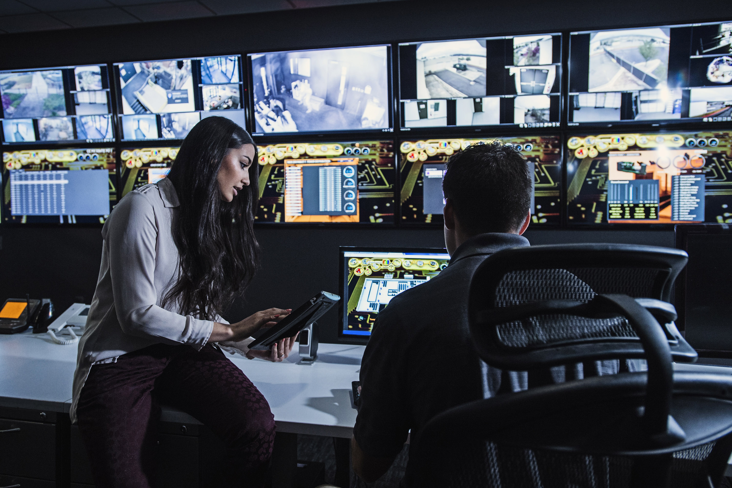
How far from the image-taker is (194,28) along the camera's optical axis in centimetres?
247

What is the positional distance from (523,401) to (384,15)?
2.27 meters

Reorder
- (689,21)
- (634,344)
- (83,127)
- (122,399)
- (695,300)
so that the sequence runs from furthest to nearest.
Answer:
(83,127) > (689,21) > (695,300) > (122,399) > (634,344)

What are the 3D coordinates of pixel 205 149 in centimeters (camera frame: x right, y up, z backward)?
(-50, 29, -137)

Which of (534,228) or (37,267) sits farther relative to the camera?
(37,267)

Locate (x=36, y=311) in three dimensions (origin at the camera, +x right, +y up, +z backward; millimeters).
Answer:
(-1669, -341, -2244)

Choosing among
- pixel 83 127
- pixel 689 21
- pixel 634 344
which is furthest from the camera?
pixel 83 127

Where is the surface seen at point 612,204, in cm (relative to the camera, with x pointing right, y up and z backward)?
(115, 19, -205)

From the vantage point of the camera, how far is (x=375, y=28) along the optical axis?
2275 millimetres

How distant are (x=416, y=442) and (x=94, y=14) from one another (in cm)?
289

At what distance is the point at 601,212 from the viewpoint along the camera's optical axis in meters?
2.07

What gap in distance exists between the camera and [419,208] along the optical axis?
2238mm

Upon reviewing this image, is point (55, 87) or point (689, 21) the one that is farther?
point (55, 87)

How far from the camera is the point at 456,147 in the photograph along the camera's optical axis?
217 centimetres

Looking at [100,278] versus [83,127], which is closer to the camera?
[100,278]

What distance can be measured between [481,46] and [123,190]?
2068mm

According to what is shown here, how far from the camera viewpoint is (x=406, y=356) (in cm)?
72

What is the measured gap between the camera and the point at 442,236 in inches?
89.4

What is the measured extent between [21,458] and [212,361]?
0.69 m

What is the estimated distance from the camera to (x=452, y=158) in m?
0.92

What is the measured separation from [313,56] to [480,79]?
2.73 feet

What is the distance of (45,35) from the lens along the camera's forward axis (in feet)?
8.68

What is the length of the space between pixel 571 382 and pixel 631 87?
6.64ft
